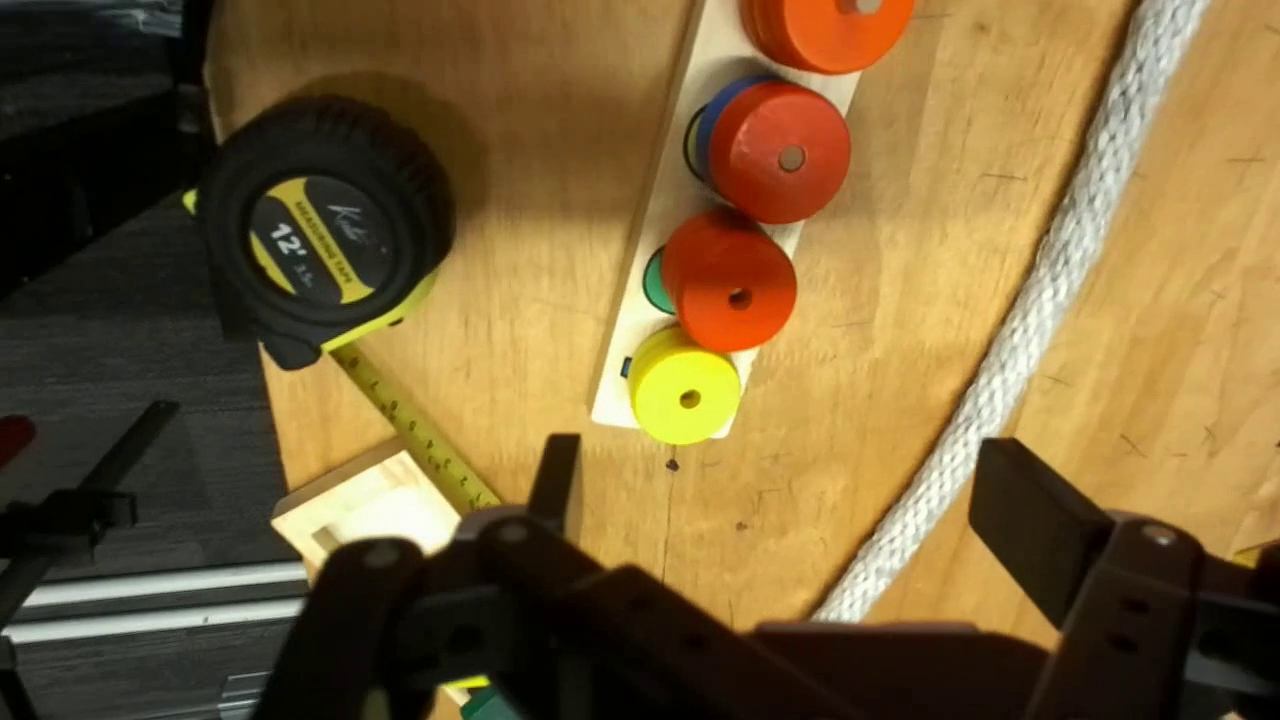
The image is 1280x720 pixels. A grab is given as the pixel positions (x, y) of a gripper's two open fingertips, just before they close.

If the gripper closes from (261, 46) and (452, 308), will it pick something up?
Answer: Yes

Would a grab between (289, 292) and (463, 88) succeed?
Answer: No

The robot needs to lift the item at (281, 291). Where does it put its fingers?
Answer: [[217, 81], [400, 331]]

